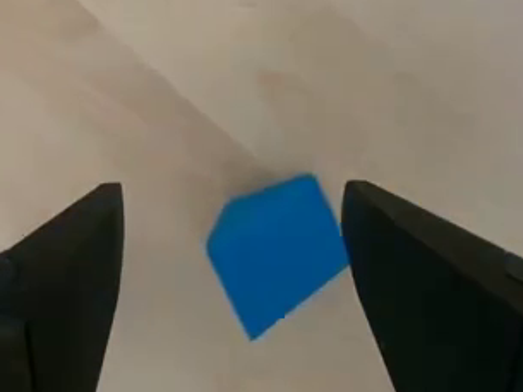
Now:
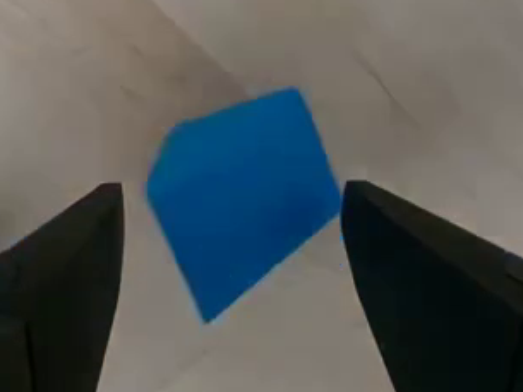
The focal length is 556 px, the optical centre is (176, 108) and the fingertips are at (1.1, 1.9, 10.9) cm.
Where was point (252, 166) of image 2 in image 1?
[280, 229]
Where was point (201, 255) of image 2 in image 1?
[246, 292]
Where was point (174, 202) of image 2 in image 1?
[227, 255]
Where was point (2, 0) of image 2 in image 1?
[102, 117]
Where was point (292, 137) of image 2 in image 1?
[310, 209]
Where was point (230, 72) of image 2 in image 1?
[264, 163]
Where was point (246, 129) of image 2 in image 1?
[275, 203]
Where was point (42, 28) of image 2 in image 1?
[129, 135]
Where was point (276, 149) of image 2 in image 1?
[298, 217]
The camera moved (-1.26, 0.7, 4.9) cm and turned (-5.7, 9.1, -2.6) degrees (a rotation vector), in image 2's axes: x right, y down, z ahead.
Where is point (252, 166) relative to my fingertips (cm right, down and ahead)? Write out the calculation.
In image 1: (280, 229)
Lens distortion: small
Corrected for the turn = (280, 229) rotated by (5.7, -9.1, 2.6) degrees = (185, 173)
Shift in x = 185 - 252 = -67 px
Pixels from centre = 185 - 176 = 9 px
Depth = (focal length * move right - pixels from centre * move ahead) / shift = (556 * (-1.26) - 9 * 4.9) / (-67) = (-700.56 - 44.1) / (-67) = -744.66 / (-67) = 11.1 cm
Right of the camera = (x - centre x) * depth / focal length = (252 - 176) * 11.1 / 556 = 1.5 cm
Down from the camera = (y - centre y) * depth / focal length = (166 - 108) * 11.1 / 556 = 1.2 cm
Offset = (right, down, depth) - fingertips = (1.5, 1.2, 11.1) - (1.1, 1.9, 10.9) = (0.4, -0.7, 0.2) cm
Between the fingers? yes
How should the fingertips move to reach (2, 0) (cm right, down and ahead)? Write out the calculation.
In image 1: (102, 117)
Lens distortion: small
Corrected for the turn = (102, 117) rotated by (5.7, -9.1, 2.6) degrees = (10, 55)
Shift in y = 55 - 0 = 55 px
Pixels from centre = 55 - 108 = -53 px
Depth = (focal length * move down - pixels from centre * move ahead) / shift = (556 * 0.7 - (-53) * 4.9) / 55 = (389.2 - (-259.7)) / 55 = 648.9 / 55 = 11.8 cm
Right of the camera = (x - centre x) * depth / focal length = (2 - 176) * 11.8 / 556 = -3.7 cm
Down from the camera = (y - centre y) * depth / focal length = (0 - 108) * 11.8 / 556 = -2.3 cm
Offset = (right, down, depth) - fingertips = (-3.7, -2.3, 11.8) - (1.1, 1.9, 10.9) = (-4.8, -4.2, 0.9) cm
Between the fingers? no
